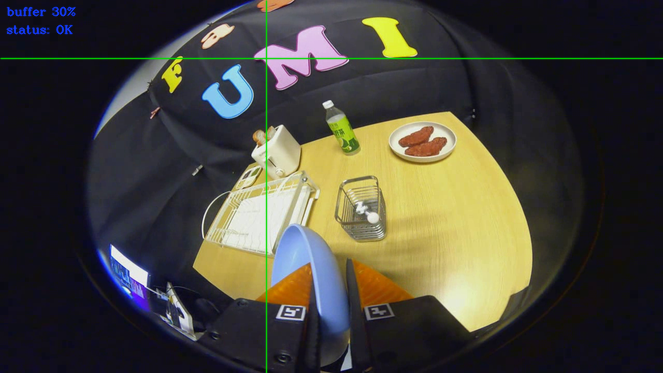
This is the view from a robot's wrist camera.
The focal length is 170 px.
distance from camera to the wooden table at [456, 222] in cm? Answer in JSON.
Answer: {"estimate_cm": 24.3}
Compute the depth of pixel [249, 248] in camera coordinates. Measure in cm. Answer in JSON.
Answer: {"estimate_cm": 43.2}
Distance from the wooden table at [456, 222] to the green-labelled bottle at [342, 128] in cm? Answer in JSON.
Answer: {"estimate_cm": 39.3}
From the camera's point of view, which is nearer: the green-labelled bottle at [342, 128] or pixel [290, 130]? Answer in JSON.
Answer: {"estimate": "green-labelled bottle at [342, 128]"}
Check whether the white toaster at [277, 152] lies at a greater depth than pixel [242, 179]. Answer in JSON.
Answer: {"estimate": false}
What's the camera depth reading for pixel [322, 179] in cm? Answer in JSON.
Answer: {"estimate_cm": 51.4}
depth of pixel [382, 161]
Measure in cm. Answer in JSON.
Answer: {"estimate_cm": 45.1}
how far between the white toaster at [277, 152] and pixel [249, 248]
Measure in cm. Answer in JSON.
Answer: {"estimate_cm": 35.9}
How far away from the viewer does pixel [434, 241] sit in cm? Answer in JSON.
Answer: {"estimate_cm": 24.0}
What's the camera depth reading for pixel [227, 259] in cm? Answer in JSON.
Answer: {"estimate_cm": 44.9}
